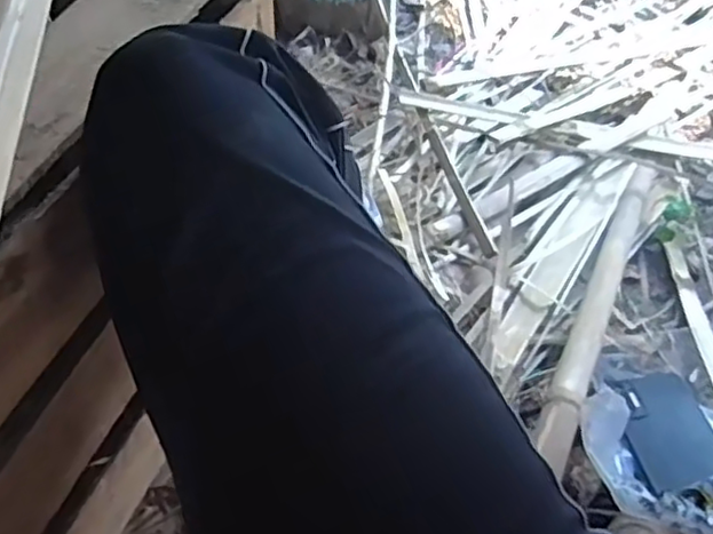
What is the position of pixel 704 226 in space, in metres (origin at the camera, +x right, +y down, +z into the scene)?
(0.459, -0.055, 1.021)

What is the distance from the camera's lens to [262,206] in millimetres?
322

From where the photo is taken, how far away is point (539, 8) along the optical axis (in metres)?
1.405

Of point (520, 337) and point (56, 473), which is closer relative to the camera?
point (56, 473)

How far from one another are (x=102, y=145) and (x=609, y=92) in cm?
104.7

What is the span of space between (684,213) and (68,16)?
2.647 feet

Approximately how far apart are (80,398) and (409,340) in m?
0.275

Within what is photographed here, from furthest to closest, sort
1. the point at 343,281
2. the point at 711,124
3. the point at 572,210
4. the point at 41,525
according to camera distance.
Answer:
the point at 711,124 > the point at 572,210 > the point at 41,525 > the point at 343,281

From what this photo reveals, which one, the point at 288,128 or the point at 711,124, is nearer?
the point at 288,128

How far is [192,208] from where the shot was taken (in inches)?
12.32

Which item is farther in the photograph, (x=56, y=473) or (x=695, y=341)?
(x=695, y=341)

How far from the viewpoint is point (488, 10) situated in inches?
54.93

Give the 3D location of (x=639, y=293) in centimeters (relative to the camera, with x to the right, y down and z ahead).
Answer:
(35.0, 3.1, 95.5)

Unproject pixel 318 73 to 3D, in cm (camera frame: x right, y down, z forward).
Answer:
(-6.4, -32.1, 118.5)

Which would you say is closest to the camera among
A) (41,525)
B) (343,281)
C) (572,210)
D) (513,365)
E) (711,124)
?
(343,281)

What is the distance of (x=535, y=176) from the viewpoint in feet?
3.239

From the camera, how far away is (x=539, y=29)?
1.350 metres

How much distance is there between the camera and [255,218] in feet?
1.054

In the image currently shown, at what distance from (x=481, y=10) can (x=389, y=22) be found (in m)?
0.325

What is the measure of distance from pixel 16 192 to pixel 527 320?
604mm

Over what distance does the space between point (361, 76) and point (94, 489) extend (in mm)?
855

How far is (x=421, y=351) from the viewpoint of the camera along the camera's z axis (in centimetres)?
34.3

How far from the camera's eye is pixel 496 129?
1.021 metres
